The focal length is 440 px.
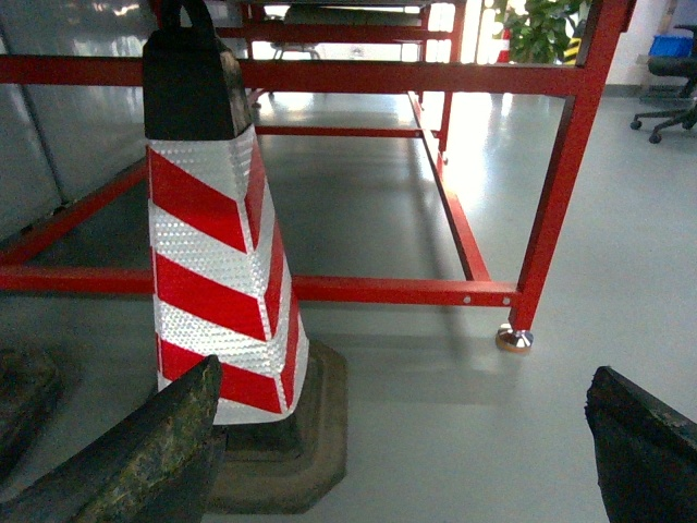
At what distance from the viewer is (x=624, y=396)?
3.36 inches

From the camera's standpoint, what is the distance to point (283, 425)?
0.687 m

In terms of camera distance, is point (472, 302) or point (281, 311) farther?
point (472, 302)

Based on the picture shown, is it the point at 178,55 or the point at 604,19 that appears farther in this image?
the point at 604,19

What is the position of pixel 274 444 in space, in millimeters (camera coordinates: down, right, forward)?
(280, -129, 700)

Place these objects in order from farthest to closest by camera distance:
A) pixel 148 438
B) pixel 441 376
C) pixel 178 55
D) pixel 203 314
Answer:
pixel 441 376 > pixel 203 314 > pixel 178 55 > pixel 148 438

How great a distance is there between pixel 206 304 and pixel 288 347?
15.7 centimetres

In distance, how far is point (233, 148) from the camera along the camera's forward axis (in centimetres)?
51.9

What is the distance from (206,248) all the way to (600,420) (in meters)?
0.529

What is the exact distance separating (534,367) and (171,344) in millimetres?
739

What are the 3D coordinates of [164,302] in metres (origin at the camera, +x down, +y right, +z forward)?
(0.044, -0.258, 0.591)

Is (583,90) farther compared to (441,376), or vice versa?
(441,376)

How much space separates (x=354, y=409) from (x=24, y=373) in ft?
2.079

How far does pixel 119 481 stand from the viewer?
2.50 inches

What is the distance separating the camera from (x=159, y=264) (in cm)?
56.8

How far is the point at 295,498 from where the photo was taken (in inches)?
26.18

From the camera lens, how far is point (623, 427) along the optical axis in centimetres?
8.5

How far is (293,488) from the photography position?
2.210 ft

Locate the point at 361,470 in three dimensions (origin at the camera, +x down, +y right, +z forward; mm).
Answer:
(341, 10, 741)

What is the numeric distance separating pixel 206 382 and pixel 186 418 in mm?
13

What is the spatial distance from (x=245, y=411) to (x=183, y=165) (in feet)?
1.232

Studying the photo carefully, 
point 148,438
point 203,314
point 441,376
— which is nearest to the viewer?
point 148,438

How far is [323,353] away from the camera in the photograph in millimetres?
908
